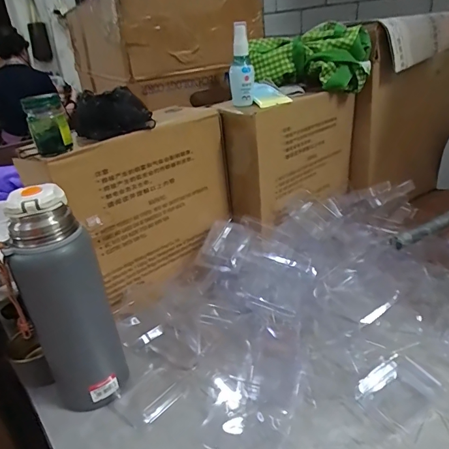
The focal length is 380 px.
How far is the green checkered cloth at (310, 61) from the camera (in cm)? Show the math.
Endpoints: (249, 51), (369, 58)
Actual size ≈ 21.7 cm
Size in pixels = √((369 - 249)² + (58 - 51)²) = 120 px
Depth = focal length × actual size / size in pixels = 380 × 21.7 / 120 = 68.7 cm
